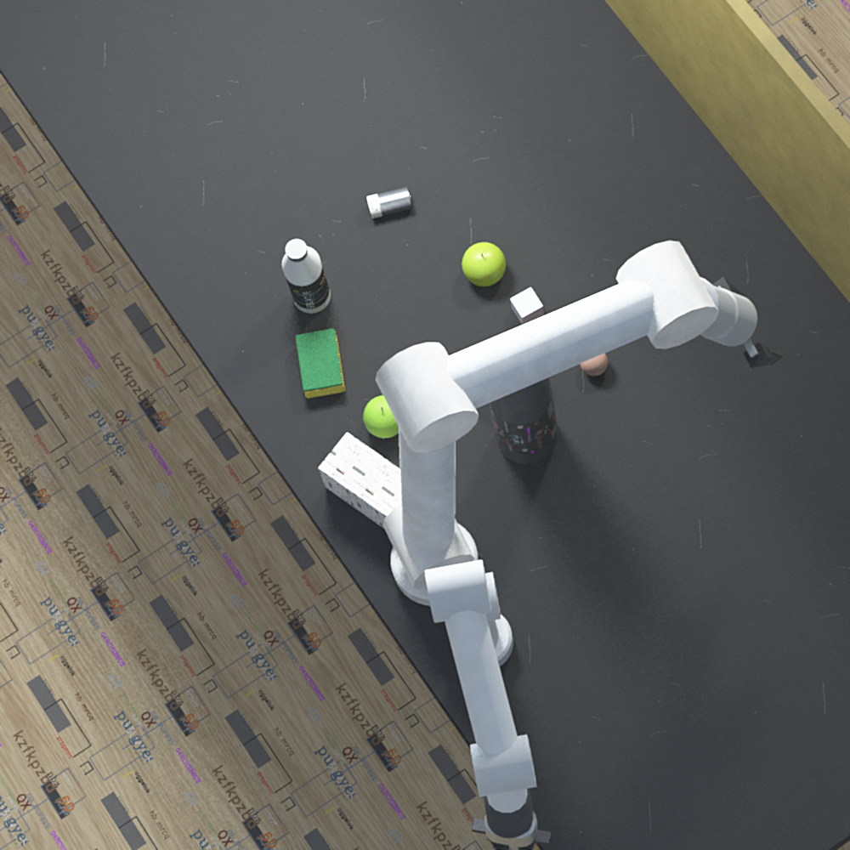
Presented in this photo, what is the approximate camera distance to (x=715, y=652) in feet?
12.863

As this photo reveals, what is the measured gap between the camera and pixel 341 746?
4.799 m

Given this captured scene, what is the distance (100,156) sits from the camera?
429.6cm

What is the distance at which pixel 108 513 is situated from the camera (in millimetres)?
4994

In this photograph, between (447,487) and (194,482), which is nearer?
(447,487)

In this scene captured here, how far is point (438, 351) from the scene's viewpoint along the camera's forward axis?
3459 millimetres

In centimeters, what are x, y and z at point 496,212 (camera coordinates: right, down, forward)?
(10.6, -31.4, 419.6)

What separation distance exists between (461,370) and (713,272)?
78.7 centimetres

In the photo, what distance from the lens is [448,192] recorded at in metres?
4.215

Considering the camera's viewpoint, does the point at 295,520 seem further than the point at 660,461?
Yes

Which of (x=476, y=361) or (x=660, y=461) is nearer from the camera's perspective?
(x=476, y=361)

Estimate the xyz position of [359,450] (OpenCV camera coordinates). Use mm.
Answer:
(-91, 36, 3996)

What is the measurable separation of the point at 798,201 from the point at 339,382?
70.2cm

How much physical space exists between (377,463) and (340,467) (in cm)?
5.3

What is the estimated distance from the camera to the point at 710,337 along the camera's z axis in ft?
12.010

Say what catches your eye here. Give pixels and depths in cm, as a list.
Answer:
- sponge [320,363]: 410.2 cm
- block [527,306]: 409.9 cm

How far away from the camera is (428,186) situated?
166.23 inches

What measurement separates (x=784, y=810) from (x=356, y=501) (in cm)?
73.2
